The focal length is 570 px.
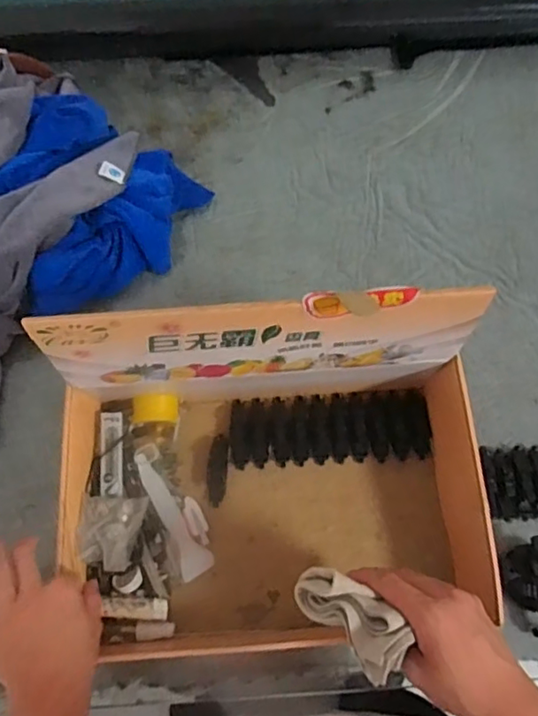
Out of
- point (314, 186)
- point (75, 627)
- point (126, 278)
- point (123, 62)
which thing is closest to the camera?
point (75, 627)

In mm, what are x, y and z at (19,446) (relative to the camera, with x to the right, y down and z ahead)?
(-310, 110, 713)

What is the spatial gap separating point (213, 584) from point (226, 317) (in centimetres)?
31.3

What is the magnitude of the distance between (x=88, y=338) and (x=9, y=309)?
0.276m

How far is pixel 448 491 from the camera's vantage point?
2.098 feet

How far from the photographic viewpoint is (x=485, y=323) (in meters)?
0.762

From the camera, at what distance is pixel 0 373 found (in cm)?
74.5

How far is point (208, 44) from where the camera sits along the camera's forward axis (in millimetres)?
1022

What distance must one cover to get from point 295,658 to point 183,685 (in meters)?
0.125

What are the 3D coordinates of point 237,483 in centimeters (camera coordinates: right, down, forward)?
(-3.7, 14.9, 67.7)

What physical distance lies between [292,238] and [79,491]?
458mm

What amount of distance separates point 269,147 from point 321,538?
602 mm

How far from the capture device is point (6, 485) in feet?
2.252

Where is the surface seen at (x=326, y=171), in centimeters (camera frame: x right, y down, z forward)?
(9.0, -29.0, 89.0)

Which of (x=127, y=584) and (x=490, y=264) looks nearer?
(x=127, y=584)

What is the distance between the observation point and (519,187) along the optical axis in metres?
0.868

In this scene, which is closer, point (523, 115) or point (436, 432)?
point (436, 432)

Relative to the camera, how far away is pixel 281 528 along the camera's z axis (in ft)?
2.162

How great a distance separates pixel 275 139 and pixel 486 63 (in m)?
0.417

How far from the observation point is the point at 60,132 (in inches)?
29.46

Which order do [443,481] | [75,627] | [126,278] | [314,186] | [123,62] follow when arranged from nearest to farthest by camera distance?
[75,627] → [443,481] → [126,278] → [314,186] → [123,62]

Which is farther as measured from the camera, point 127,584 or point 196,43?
point 196,43

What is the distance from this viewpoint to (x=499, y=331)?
30.03 inches
